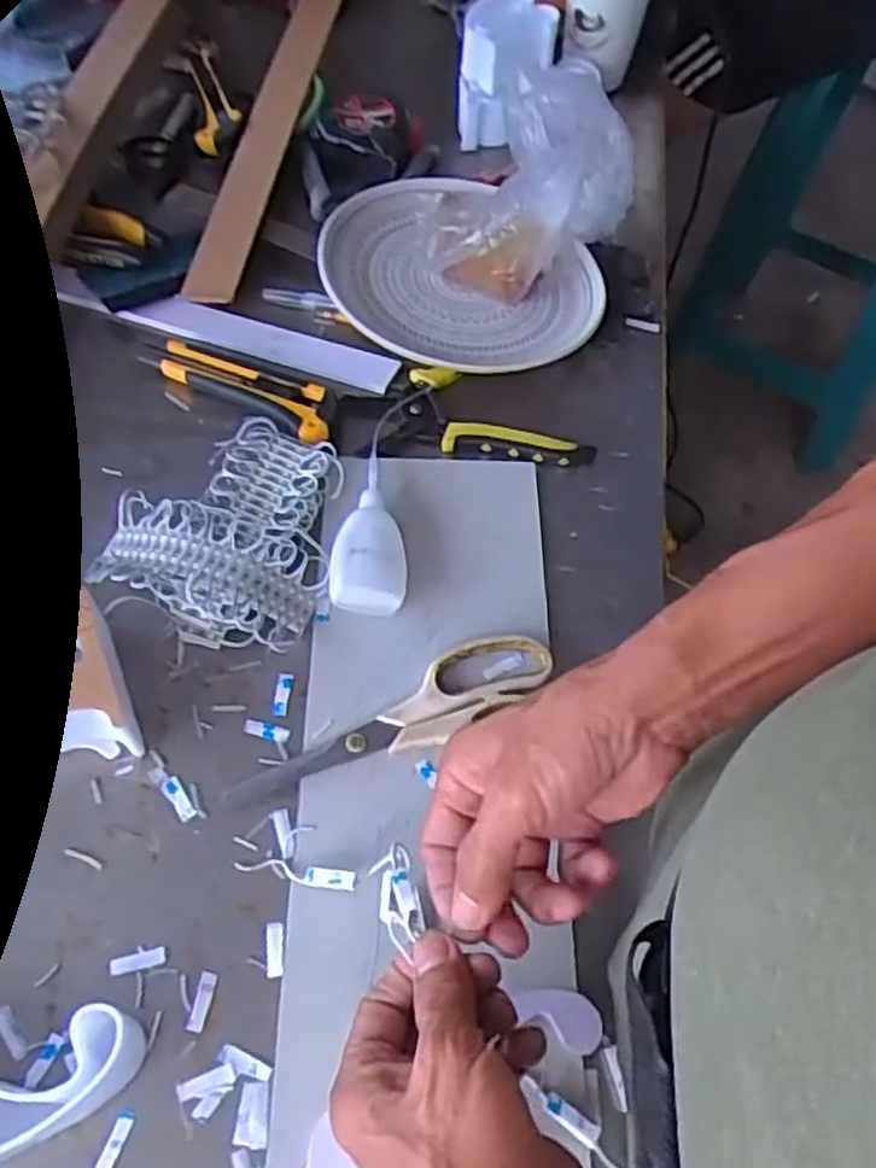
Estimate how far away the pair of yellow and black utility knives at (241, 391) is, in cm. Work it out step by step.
Edge pixels: (163, 345), (329, 422)
True size ≈ 12.6 cm
Size in pixels = sqrt((329 - 163)^2 + (422 - 345)^2) = 183 px
Focal length ≈ 880 px
Distance = focal length * true size / size in pixels = 880 * 12.6 / 183 = 60.6 cm
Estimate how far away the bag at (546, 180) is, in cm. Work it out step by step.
Edge pixels: (594, 66), (458, 289)
True size ≈ 19.5 cm
Size in pixels = sqrt((594 - 458)^2 + (289 - 66)^2) = 261 px
Distance = focal length * true size / size in pixels = 880 * 19.5 / 261 = 65.7 cm
